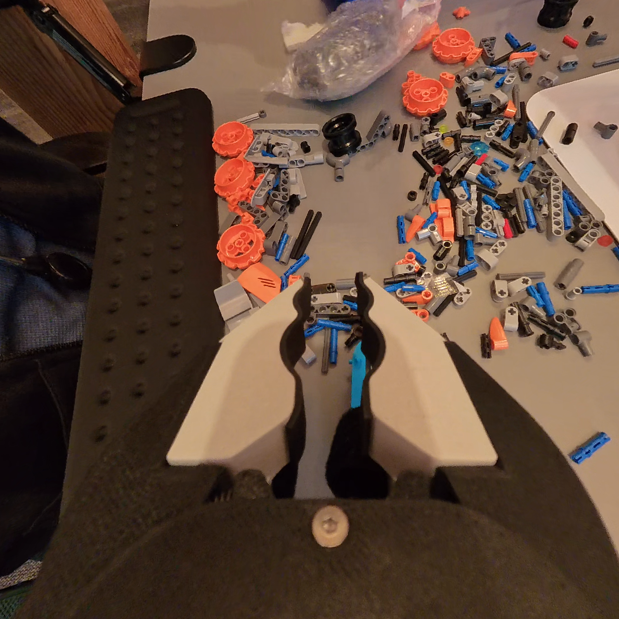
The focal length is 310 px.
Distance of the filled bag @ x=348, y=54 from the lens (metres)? The depth is 0.289 metres.
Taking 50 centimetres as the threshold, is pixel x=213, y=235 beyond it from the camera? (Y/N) N
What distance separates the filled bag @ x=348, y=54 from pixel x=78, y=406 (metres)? Approximately 0.359 metres.
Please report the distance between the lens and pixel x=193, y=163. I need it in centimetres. 28.7 centimetres.
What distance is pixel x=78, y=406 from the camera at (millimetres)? Roughly 213 millimetres from the viewpoint.
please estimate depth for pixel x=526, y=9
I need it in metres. The camera is 0.317 metres from pixel x=526, y=9.
